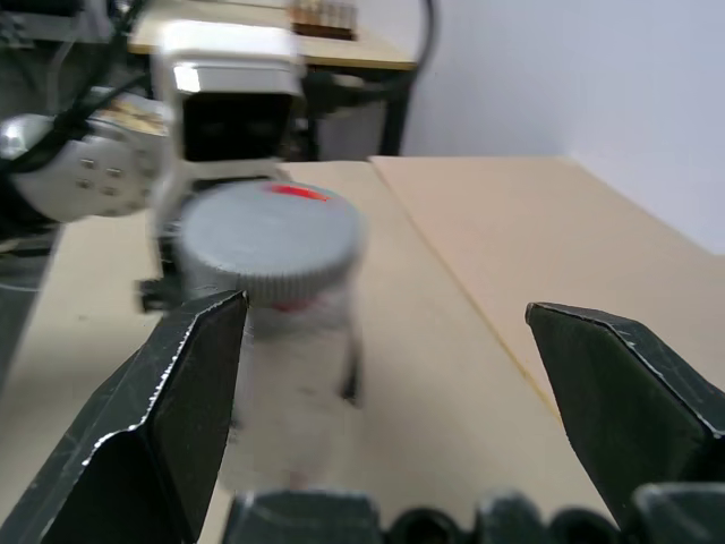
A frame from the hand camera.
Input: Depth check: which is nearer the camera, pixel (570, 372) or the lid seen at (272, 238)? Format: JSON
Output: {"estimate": "pixel (570, 372)"}
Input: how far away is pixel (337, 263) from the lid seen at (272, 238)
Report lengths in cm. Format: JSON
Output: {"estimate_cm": 1.9}
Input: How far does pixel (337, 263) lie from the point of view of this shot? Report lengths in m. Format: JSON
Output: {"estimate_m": 0.113}
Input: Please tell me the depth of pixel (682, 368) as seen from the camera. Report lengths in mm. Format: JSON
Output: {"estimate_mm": 66}
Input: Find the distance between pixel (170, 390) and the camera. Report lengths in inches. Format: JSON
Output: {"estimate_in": 2.4}
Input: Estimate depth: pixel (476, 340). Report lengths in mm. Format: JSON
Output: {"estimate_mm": 394}
